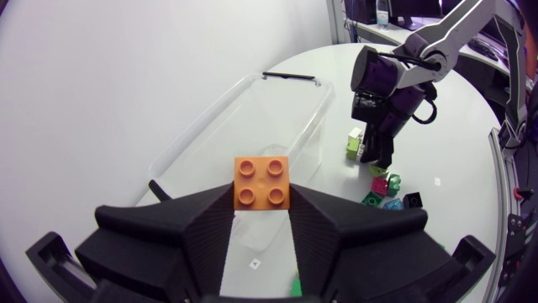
1. Which horizontal direction must the green brick seen at 372,200 itself travel to be centred in the picture?
Left.
2. Would a person carrying the green brick seen at 372,200 over to the orange brick seen at 261,172 have to move it toward the right or the left side of the photo?
Left.
3. Is the gripper opening of 1.6 inches too narrow to fit around the orange brick seen at 261,172? (Y/N)
N.
4. What depth direction, closer to the camera or farther from it, takes the orange brick seen at 261,172 to the green brick seen at 372,200?
Farther.
